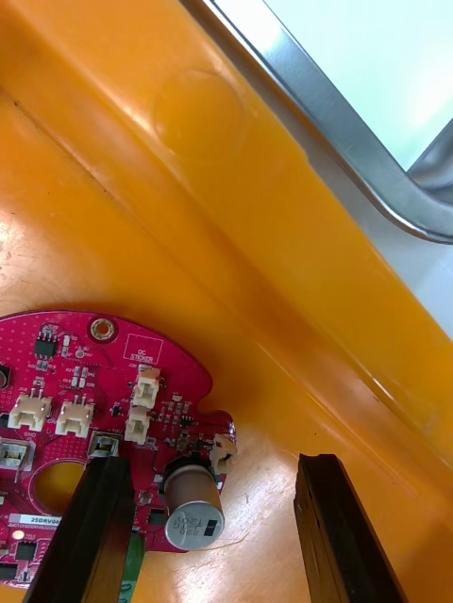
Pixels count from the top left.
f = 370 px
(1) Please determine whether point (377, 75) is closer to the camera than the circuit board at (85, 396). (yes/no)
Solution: no
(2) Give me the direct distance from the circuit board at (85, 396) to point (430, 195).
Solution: 0.107 m
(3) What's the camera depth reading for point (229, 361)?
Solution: 0.120 m
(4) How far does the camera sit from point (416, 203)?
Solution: 0.098 m
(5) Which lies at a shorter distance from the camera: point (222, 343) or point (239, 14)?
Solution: point (239, 14)
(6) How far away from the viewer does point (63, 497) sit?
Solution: 0.111 m
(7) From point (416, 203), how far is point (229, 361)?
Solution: 0.071 m
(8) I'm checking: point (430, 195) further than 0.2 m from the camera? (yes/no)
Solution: no
